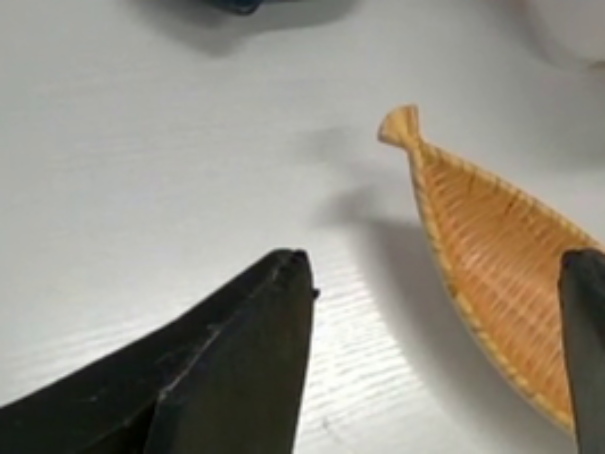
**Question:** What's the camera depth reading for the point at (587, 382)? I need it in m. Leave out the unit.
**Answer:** 0.118

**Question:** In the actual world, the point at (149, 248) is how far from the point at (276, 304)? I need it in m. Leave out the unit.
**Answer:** 0.324

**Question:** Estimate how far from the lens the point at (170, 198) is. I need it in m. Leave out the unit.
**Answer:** 0.463

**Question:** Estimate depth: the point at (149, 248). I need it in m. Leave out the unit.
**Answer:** 0.446

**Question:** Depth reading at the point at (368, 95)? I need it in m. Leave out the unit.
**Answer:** 0.532

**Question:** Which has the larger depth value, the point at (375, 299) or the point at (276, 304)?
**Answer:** point at (375, 299)

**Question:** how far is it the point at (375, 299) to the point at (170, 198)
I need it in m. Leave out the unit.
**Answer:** 0.111

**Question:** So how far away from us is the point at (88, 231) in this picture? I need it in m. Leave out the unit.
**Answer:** 0.442

